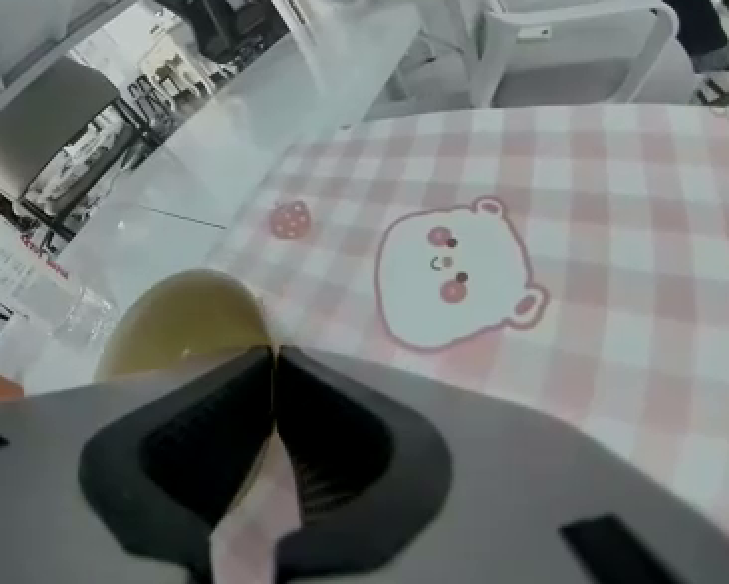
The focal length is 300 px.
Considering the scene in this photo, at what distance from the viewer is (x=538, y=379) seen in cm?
12.0

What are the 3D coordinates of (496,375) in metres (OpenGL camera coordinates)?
(0.054, -0.035, -0.127)

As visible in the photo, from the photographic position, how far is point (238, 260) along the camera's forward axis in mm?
215

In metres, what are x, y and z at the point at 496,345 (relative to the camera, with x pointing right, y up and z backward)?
(0.056, -0.024, -0.132)

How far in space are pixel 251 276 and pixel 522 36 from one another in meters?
0.610

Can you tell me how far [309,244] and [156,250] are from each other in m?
0.231

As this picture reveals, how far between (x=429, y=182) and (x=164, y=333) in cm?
17.9

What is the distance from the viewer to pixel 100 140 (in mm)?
582

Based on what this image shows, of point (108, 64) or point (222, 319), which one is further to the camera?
point (108, 64)

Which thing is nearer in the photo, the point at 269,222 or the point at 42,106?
the point at 269,222

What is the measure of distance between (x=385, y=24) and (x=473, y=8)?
40.3 centimetres

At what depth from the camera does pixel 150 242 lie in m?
0.315

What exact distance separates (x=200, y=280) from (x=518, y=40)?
63.4 centimetres

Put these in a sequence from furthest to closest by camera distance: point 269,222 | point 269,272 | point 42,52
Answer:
point 42,52 > point 269,222 > point 269,272

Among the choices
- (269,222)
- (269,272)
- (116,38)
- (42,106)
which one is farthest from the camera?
(116,38)

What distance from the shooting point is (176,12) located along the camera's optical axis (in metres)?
0.842

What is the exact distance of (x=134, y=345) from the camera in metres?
0.135

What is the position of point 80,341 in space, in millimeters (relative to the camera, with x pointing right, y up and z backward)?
(-263, -69, -216)

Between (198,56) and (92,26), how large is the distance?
8.233 ft

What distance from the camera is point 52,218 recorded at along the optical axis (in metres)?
0.568

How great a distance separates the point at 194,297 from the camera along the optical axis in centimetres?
13.7

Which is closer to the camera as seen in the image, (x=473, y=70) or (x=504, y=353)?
(x=504, y=353)

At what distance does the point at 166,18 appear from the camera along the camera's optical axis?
163.3 cm
